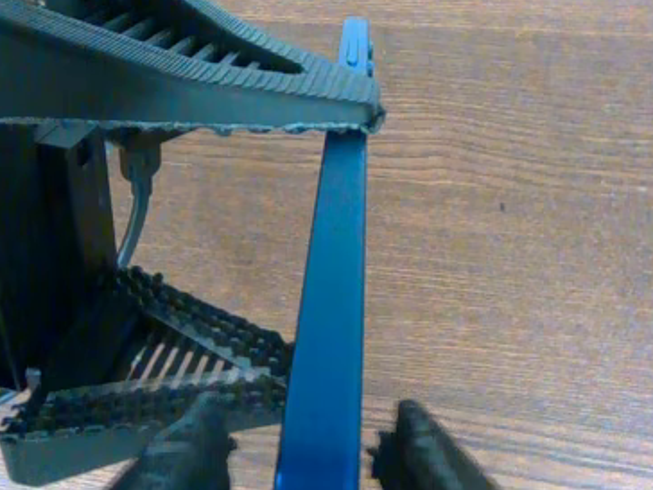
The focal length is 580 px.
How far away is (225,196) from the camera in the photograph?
1.162 feet

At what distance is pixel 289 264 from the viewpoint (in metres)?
0.341

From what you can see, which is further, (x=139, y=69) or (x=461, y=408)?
(x=461, y=408)

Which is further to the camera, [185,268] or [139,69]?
[185,268]

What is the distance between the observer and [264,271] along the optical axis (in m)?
0.341

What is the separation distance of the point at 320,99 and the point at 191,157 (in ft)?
0.903

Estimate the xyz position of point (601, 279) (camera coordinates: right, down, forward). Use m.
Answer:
(0.153, 0.019, 0.329)

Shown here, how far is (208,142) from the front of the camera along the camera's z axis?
0.364m

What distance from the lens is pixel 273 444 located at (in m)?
0.318

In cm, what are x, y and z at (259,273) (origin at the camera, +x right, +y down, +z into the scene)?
(-3.9, 1.6, 34.1)

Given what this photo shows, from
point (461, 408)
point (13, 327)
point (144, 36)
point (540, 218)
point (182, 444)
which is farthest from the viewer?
point (540, 218)

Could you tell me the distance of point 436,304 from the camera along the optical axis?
33.1 cm

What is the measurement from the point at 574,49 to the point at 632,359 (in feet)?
0.625

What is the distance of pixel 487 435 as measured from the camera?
0.313 m

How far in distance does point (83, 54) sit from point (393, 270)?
0.872 ft

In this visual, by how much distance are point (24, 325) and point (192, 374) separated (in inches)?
1.70

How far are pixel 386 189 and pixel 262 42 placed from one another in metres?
0.242

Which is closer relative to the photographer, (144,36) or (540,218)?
(144,36)

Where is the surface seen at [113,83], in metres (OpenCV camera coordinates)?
(-0.033, -0.025, 0.089)

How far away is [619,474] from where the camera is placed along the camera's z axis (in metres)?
0.305

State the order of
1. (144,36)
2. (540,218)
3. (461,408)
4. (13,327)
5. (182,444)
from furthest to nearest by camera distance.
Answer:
1. (540,218)
2. (461,408)
3. (13,327)
4. (144,36)
5. (182,444)

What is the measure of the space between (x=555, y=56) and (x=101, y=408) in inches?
13.29

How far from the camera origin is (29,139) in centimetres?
13.0
